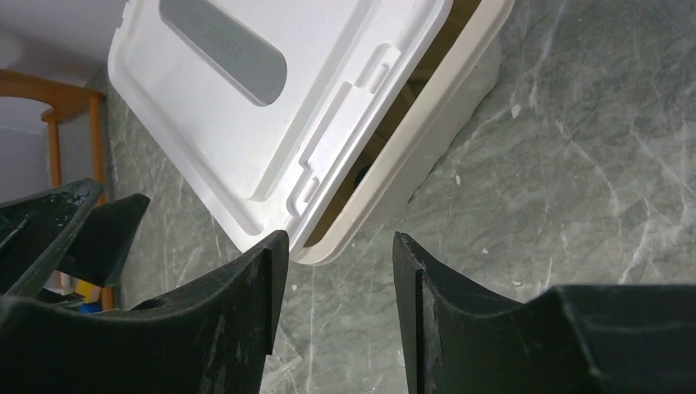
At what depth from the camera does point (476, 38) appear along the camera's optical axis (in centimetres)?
17.8

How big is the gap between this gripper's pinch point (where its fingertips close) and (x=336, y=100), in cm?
9.0

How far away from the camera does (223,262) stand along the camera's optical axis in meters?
0.484

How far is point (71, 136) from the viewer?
27.13 inches

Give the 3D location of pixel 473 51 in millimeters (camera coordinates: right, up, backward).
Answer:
(60, 73, -179)

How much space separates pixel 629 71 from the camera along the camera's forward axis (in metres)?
0.262

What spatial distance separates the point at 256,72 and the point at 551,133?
23.3 centimetres

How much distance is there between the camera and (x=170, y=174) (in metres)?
0.546

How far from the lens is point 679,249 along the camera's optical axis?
9.72 inches

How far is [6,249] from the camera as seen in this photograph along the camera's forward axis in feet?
0.642

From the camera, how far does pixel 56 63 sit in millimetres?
623

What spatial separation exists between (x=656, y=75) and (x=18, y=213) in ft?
1.394

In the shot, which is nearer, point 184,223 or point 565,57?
point 565,57

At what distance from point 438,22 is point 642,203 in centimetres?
20.8

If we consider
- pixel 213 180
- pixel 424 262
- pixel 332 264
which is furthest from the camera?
pixel 332 264

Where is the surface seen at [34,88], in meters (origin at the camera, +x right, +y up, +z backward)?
(-0.515, 0.172, -0.567)

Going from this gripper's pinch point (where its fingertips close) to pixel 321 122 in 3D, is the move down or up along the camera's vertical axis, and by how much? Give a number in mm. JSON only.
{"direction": "up", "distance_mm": 61}

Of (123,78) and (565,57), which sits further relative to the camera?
(123,78)

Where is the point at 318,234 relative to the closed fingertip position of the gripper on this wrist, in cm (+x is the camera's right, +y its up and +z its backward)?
(-1.8, -0.7, -8.3)

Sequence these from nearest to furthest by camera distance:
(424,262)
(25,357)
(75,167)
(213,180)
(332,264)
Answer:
1. (25,357)
2. (424,262)
3. (213,180)
4. (332,264)
5. (75,167)

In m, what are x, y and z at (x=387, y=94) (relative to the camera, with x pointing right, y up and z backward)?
(0.018, 0.054, -0.191)

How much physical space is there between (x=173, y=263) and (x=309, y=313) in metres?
0.263

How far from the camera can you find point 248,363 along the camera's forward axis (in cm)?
9.4

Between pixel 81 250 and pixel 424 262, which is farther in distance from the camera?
pixel 81 250

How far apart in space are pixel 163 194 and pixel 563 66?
551 mm

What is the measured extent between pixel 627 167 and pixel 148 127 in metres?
0.381

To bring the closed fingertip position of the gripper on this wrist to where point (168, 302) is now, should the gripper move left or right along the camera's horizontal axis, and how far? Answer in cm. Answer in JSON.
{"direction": "left", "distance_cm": 3.5}
